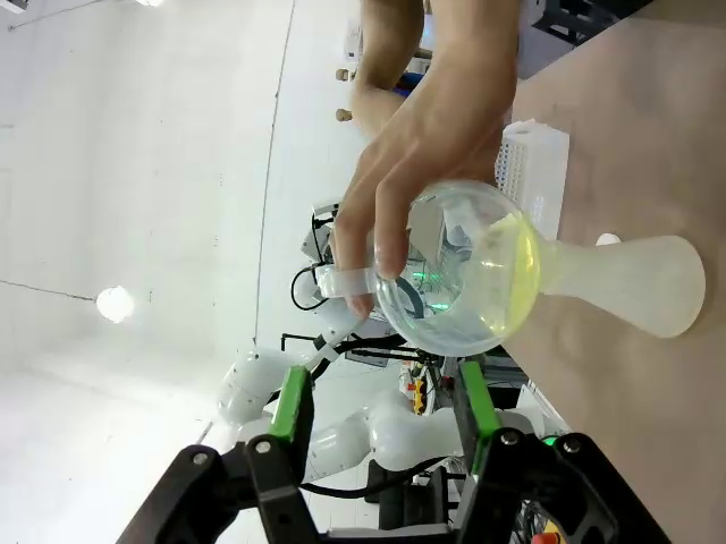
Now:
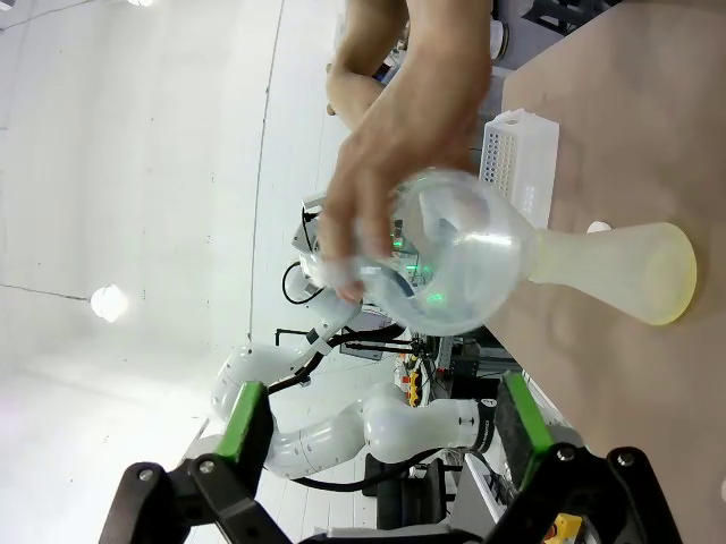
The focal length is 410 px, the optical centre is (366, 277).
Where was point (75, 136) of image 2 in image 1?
[84, 137]
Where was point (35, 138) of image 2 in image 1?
[44, 138]
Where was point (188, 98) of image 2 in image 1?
[198, 101]
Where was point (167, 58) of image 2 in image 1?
[177, 61]
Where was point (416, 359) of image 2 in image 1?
[422, 367]
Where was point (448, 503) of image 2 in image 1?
[450, 511]
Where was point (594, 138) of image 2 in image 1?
[605, 150]
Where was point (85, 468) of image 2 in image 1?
[87, 468]
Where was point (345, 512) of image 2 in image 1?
[347, 518]
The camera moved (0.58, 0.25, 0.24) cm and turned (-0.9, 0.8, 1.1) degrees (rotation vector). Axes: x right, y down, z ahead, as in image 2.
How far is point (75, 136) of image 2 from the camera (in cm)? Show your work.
Match in image 1: (84, 137)
Lens distortion: too large to triangulate
Depth by eye ≈ 351.3 cm
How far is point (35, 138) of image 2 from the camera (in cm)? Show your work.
Match in image 1: (44, 138)
Lens distortion: too large to triangulate
Depth by eye ≈ 337.5 cm
